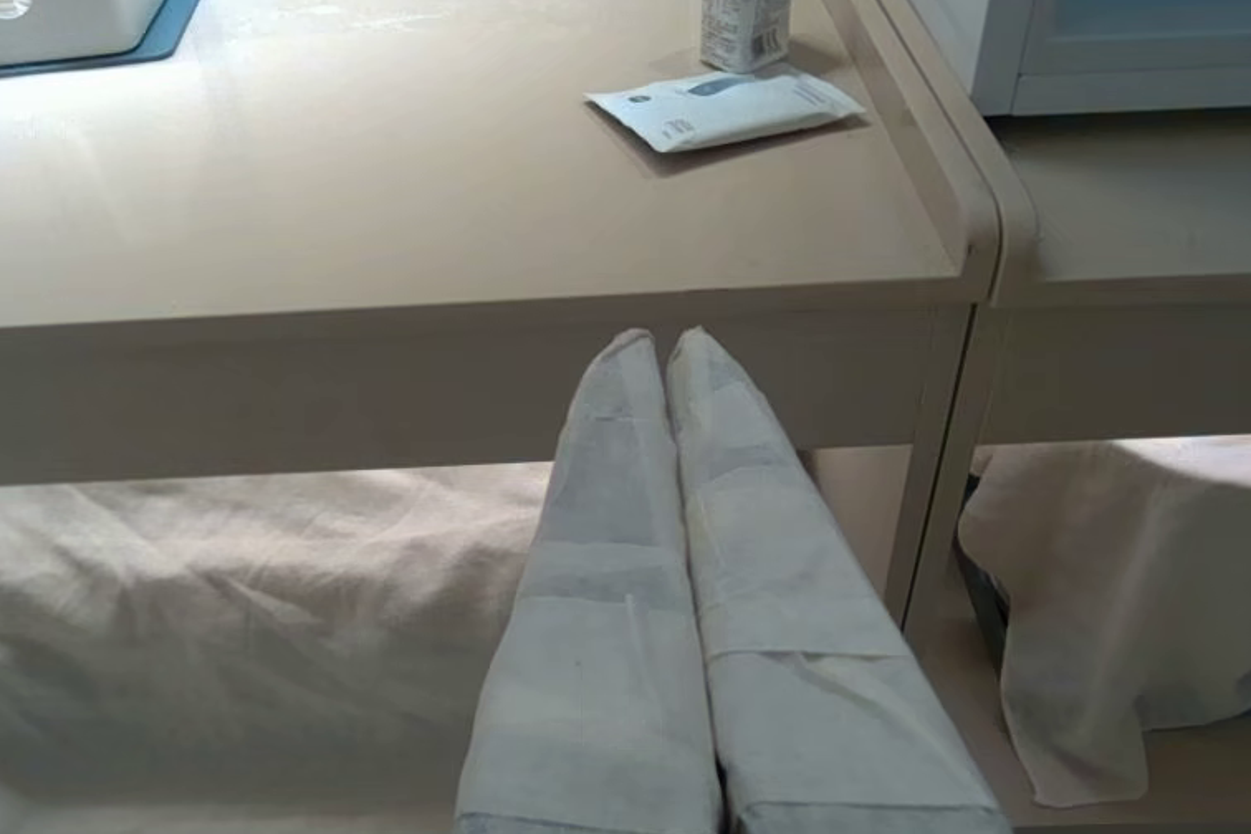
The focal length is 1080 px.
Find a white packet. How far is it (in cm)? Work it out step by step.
Location: (712, 108)
Opposite edges: (624, 124), (838, 89)
Apparent span = √((838 − 624)² + (124 − 89)²) = 217 px
Actual span ≈ 11.9 cm
Distance from the camera = focal length × actual span ÷ apparent span = 1080 × 11.9 ÷ 217 = 59.2 cm
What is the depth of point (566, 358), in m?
0.48
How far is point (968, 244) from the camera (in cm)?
44.3
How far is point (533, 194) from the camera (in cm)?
52.7
